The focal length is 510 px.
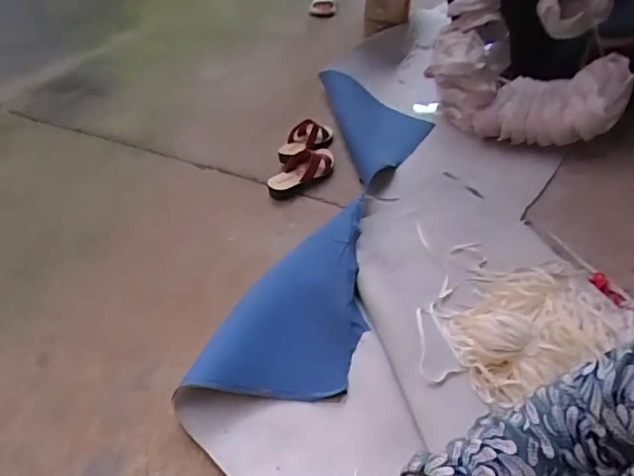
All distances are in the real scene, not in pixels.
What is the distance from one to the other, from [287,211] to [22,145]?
1.023 metres

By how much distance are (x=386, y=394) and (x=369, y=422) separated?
58 mm

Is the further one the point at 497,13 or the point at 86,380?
the point at 497,13

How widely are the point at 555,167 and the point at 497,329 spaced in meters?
0.745

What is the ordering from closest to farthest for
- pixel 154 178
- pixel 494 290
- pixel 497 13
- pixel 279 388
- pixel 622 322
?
pixel 279 388 < pixel 622 322 < pixel 494 290 < pixel 154 178 < pixel 497 13

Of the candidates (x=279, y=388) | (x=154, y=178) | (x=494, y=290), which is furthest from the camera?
(x=154, y=178)

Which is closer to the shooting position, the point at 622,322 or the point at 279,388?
the point at 279,388

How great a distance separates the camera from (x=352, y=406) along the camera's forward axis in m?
0.889

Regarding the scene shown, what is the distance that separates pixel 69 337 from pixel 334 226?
0.584 m

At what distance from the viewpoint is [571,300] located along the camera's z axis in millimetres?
1036

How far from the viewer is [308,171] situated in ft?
4.584

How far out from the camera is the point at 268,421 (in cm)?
86.2

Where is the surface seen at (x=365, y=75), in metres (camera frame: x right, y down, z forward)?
(0.169, -0.567, 1.805)

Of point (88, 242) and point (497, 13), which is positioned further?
point (497, 13)

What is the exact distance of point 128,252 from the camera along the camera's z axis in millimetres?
1137

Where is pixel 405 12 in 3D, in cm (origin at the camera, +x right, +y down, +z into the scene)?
(36.8, -93.8, 216.9)

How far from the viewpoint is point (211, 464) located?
32.09 inches

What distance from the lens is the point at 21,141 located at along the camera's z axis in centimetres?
169.3

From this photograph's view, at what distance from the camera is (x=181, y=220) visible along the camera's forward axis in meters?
1.233

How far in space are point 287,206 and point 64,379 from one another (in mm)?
655

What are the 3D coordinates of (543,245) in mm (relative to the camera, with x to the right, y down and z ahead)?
(545, 18, 1275)

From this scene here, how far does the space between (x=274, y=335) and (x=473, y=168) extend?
2.713 ft

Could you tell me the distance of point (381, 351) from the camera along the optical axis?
0.958m
